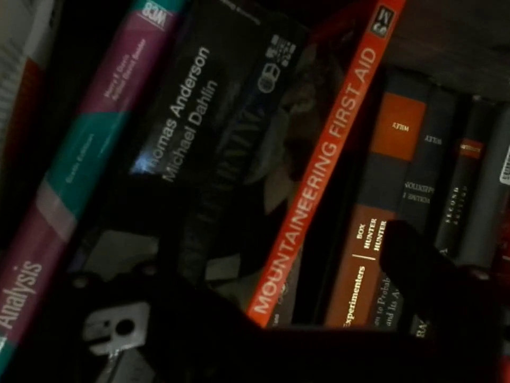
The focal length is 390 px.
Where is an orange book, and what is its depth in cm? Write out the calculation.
Position in the image: (324, 165)
Edges: (312, 154), (336, 164)
Apparent size = √((336 − 312)² + (164 − 154)²) = 26 px
Physical size ≈ 1.1 cm
Depth = focal length × physical size / apparent size = 390 × 1.1 / 26 = 16.5 cm
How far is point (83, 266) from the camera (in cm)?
16.7
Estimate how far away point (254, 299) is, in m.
0.160
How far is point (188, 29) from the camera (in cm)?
16.9
